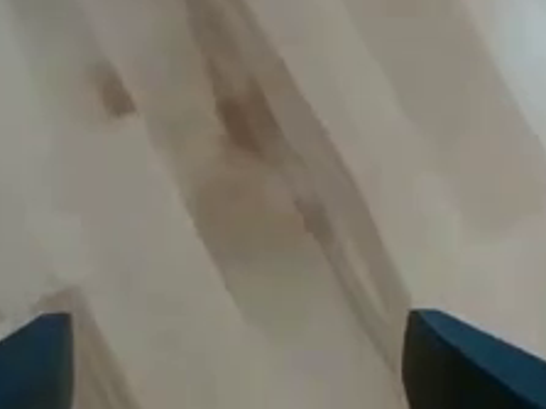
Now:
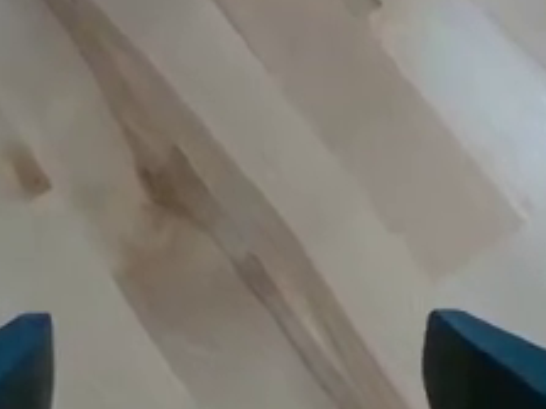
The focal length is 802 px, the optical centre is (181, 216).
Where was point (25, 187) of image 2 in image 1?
[109, 107]
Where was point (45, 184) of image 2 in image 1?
[129, 106]
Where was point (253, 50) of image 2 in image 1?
out of view
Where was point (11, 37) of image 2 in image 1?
out of view
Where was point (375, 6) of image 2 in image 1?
out of view
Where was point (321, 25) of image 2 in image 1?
out of view
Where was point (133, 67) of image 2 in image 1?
out of view
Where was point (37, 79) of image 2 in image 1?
out of view
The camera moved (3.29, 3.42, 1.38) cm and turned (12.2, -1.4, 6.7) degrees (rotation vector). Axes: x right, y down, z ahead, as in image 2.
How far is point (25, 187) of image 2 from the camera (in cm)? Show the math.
In image 1: (109, 107)
Lens distortion: small
With the camera's turn undone = (109, 107) rotated by (-12.2, 1.4, -6.7) degrees = (127, 286)
Shift in x = 127 − 25 = 102 px
Pixels from centre = 127 − 181 = -54 px
Depth = (focal length × move right − pixels from centre × move ahead) / shift = (802 × 3.29 − (-54) × 1.38) / 102 = (2638.58 − (-74.52)) / 102 = 2713.1 / 102 = 26.6 cm
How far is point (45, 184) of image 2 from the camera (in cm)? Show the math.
In image 1: (129, 106)
Lens distortion: small
With the camera's turn undone = (129, 106) rotated by (-12.2, 1.4, -6.7) degrees = (146, 283)
Shift in x = 146 − 45 = 101 px
Pixels from centre = 146 − 181 = -35 px
Depth = (focal length × move right − pixels from centre × move ahead) / shift = (802 × 3.29 − (-35) × 1.38) / 101 = (2638.58 − (-48.3)) / 101 = 2686.88 / 101 = 26.6 cm
